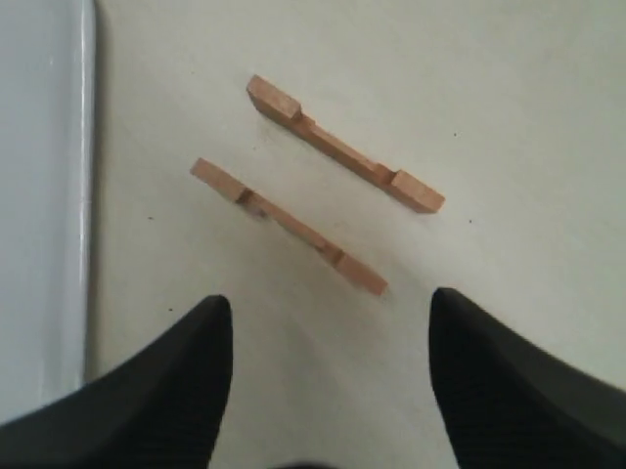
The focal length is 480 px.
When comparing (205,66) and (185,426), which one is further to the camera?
(205,66)

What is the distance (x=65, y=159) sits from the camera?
0.180 meters

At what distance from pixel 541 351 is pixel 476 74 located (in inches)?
5.10

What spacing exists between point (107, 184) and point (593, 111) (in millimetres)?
187

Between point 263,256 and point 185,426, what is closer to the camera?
point 185,426

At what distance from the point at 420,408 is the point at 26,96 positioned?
188 millimetres

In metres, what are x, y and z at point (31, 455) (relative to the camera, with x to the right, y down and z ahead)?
(-0.030, 0.026, 0.053)

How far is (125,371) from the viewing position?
80 mm

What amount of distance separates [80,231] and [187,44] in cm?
8.0

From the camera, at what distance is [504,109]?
18.6 centimetres

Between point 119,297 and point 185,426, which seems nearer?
point 185,426

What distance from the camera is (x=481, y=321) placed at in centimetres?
9.7

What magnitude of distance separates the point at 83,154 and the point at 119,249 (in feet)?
0.121

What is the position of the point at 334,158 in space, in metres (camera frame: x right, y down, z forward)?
(0.008, -0.021, 0.183)

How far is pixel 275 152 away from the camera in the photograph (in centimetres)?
18.4

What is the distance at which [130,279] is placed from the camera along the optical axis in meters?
0.182

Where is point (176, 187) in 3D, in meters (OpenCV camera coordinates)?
(-0.051, -0.010, 0.183)

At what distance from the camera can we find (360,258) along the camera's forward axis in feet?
0.605

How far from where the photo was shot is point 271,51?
185mm

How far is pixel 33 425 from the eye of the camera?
2.46 inches

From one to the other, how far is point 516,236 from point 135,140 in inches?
5.90
